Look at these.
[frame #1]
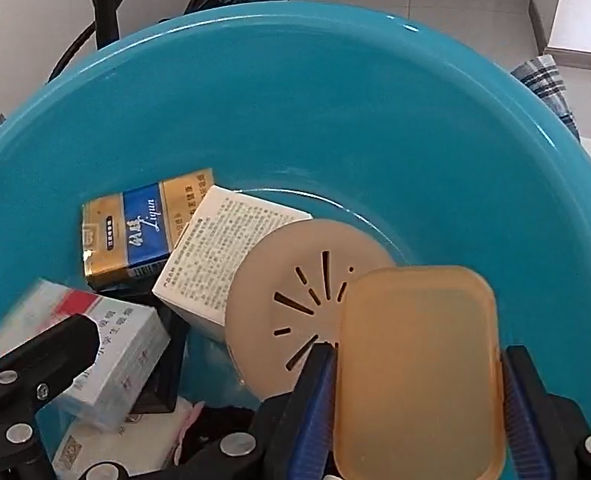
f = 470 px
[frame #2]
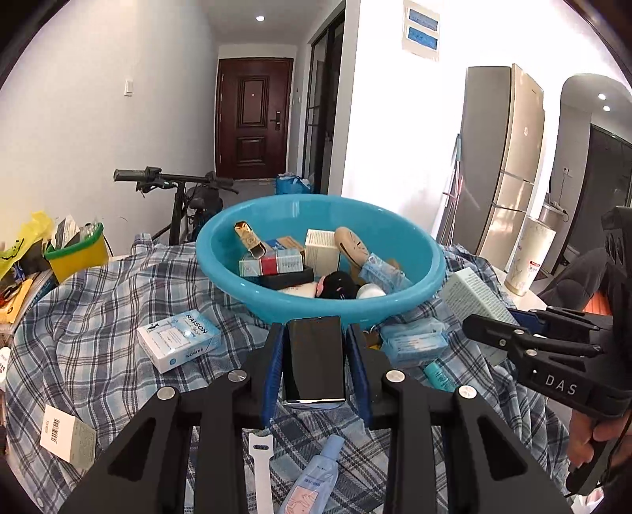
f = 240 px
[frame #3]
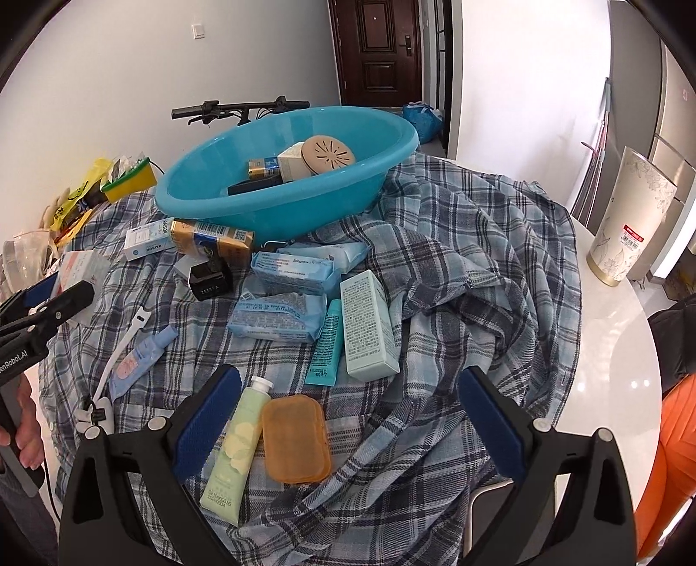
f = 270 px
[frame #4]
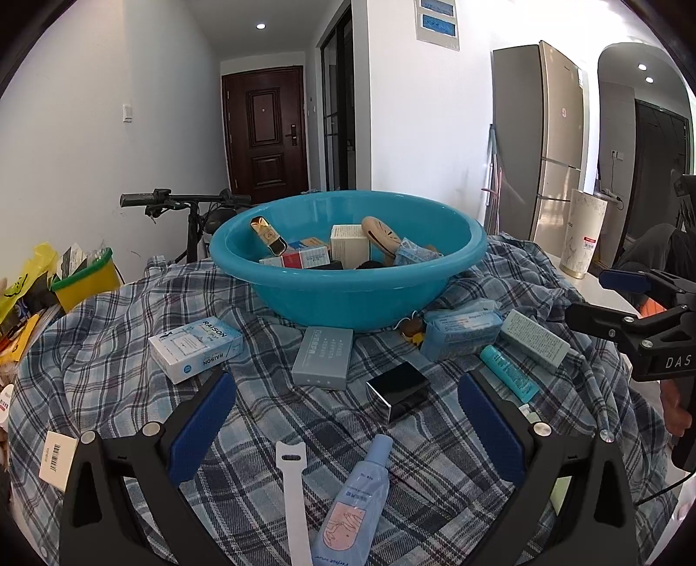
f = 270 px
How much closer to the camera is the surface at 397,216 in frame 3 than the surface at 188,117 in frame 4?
132.1 cm
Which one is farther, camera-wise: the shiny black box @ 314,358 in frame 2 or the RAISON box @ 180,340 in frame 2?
The RAISON box
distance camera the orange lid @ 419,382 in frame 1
Approx. 10.2 cm
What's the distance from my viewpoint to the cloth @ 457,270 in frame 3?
Approx. 20.6 cm
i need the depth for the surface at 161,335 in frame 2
Approx. 21.7 cm
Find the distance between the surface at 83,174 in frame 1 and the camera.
Approx. 26.6 cm
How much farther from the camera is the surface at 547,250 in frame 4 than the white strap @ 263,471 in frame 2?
133.6 cm
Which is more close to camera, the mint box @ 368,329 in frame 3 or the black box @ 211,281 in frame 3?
The mint box
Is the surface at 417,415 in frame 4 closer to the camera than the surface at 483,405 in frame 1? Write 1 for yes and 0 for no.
0
